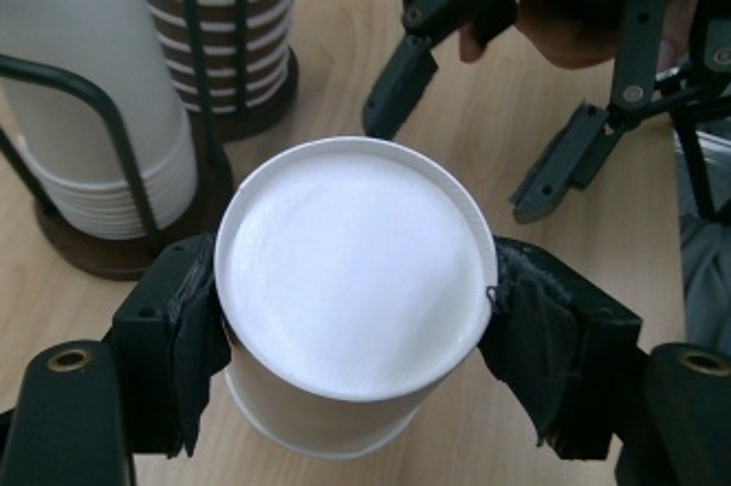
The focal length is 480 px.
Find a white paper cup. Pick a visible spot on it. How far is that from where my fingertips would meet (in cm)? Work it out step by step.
Where the fingertips would meet: at (342, 295), depth ≈ 11.4 cm
White paper cup: at (355, 258), depth ≈ 9.0 cm
Forward = object depth - fingertip depth = 9.0 - 11.4 = -2.4 cm
Right of the fingertips ≈ 0.1 cm
Down from the fingertips ≈ -0.8 cm
Distance = √(forward² + right² + down²) = √((-2.4)² + 0.1² + (-0.8)²) = 2.5 cm
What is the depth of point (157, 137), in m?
0.208
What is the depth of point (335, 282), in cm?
8.8
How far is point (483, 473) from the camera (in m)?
0.221
